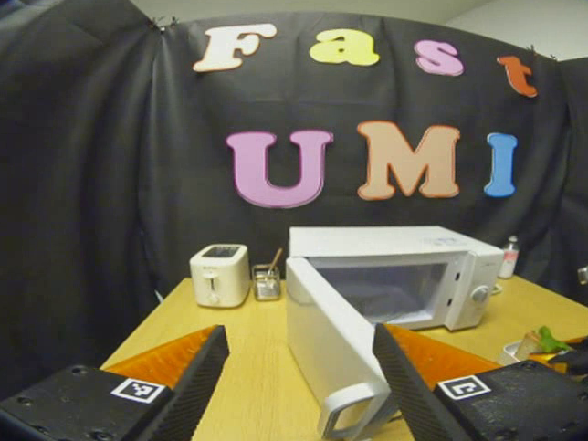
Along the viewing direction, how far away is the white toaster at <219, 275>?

67.1 centimeters

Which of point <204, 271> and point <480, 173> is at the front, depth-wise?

point <204, 271>

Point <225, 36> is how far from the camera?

73.0 centimeters

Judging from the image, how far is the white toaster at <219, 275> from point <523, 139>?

114.6 centimeters

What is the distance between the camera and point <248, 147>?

82.6 centimeters

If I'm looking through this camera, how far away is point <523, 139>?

78.6 centimeters

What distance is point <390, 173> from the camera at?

83.9 centimeters

